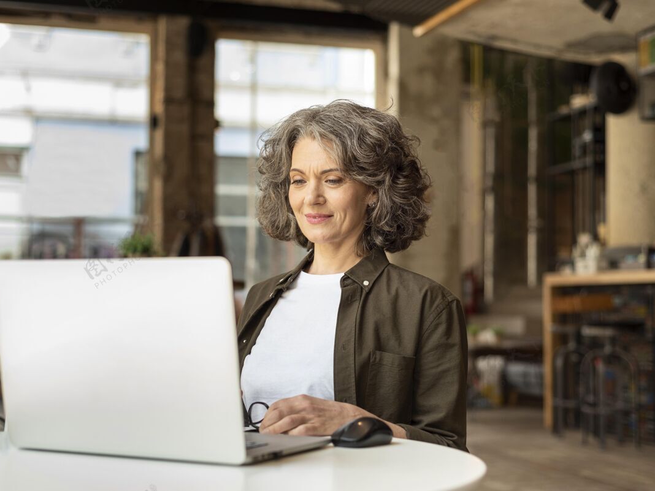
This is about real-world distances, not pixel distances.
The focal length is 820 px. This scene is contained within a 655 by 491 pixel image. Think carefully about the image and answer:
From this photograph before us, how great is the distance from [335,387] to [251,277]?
7214 millimetres

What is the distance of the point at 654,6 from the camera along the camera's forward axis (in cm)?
570

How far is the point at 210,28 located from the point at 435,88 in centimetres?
227

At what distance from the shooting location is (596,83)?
265 inches

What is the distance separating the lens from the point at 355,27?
807cm

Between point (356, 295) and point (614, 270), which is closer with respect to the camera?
point (356, 295)

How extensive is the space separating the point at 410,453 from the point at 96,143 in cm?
807

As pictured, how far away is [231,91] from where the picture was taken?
8.83 m

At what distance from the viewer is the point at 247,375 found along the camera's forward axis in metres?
1.56

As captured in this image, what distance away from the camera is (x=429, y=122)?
7620mm

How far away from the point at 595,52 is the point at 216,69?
144 inches

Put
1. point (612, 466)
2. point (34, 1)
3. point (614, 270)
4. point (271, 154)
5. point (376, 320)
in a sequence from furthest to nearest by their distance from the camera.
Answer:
point (34, 1), point (614, 270), point (612, 466), point (271, 154), point (376, 320)

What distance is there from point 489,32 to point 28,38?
16.0 ft

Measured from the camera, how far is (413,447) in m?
1.10

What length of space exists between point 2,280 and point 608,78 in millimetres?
6468

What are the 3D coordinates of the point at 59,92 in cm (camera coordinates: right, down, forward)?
(-287, -164, 871)

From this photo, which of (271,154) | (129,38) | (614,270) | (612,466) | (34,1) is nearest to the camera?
(271,154)

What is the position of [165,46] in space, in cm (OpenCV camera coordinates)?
(-154, -190, 777)

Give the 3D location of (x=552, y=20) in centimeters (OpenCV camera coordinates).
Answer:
(167, -167, 606)

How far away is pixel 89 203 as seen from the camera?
8.47 m

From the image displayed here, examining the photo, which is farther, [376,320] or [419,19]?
[419,19]

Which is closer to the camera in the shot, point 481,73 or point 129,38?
point 129,38

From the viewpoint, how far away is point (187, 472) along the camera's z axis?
93cm
